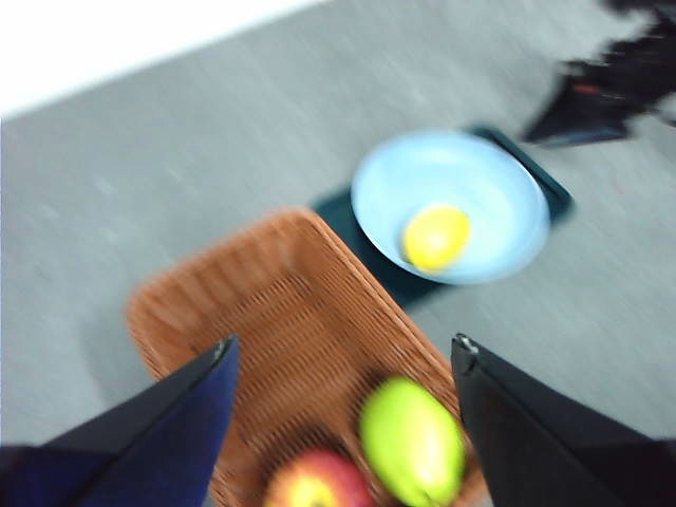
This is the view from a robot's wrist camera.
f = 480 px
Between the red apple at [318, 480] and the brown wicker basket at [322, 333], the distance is 15.5 centimetres.
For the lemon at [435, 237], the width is 7.3 centimetres.
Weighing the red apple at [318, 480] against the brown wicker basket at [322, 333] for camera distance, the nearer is the red apple.
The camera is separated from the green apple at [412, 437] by 33.2 centimetres.
